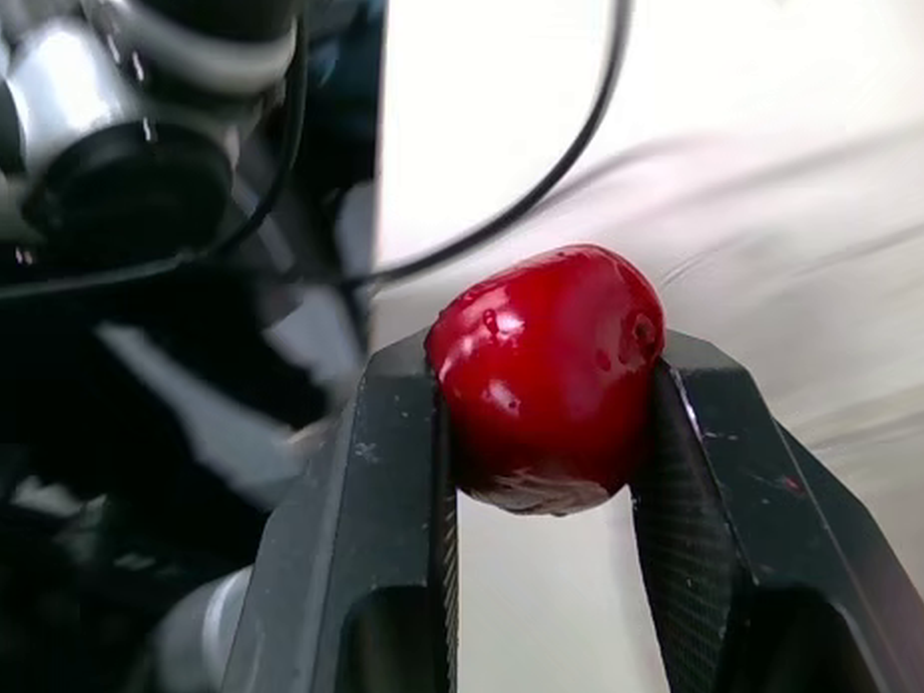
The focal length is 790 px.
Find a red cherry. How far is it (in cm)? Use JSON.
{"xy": [545, 354], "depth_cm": 7.5}
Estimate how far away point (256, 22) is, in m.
0.246
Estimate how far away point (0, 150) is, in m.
0.234
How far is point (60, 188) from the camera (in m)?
0.239
